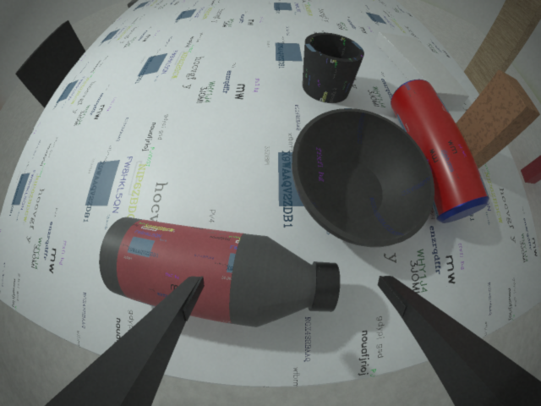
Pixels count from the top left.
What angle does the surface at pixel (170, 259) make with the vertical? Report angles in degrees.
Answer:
84 degrees
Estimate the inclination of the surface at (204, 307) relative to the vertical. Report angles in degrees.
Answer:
47 degrees
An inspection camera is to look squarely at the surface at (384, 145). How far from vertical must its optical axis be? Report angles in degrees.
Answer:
55 degrees
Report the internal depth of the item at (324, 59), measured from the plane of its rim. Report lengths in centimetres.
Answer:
5.3 cm
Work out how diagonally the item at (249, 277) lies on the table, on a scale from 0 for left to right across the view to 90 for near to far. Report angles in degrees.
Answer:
6 degrees
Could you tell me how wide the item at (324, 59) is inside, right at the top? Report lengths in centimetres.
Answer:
4.8 cm
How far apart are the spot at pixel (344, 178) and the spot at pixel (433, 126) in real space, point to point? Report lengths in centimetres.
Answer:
9.3 cm
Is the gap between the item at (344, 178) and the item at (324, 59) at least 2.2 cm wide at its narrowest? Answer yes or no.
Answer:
Yes
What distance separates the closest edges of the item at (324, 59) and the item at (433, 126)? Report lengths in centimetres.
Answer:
4.1 cm
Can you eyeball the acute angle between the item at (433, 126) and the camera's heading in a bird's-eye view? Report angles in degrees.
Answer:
5 degrees
